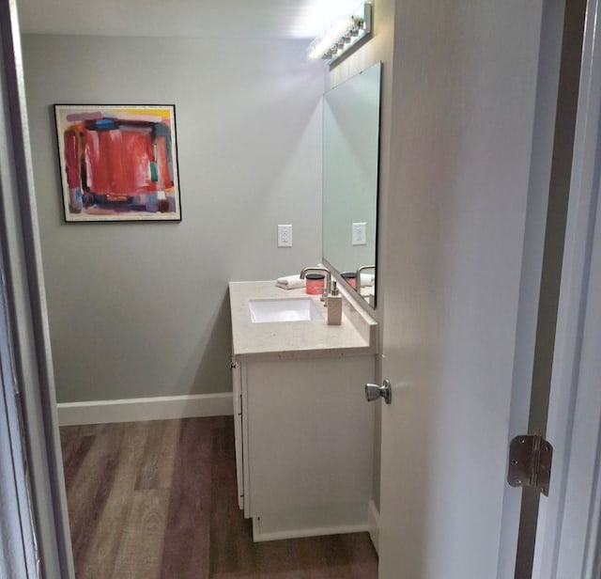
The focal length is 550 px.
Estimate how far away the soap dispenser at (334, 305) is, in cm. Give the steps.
Endpoints: (334, 280), (334, 325)
Real span: about 19.8 cm
Span in pixels = 325 - 280 = 45 px
Distance from the camera = focal length * real span / span in pixels = 550 * 19.8 / 45 = 242.0 cm
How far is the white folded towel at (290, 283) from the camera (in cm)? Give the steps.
Endpoints: (275, 284), (304, 280)
Real span: about 15.8 cm
Span in pixels = sqrt((304 - 275)^2 + (284 - 280)^2) = 29 px
Distance from the camera = focal length * real span / span in pixels = 550 * 15.8 / 29 = 299.7 cm
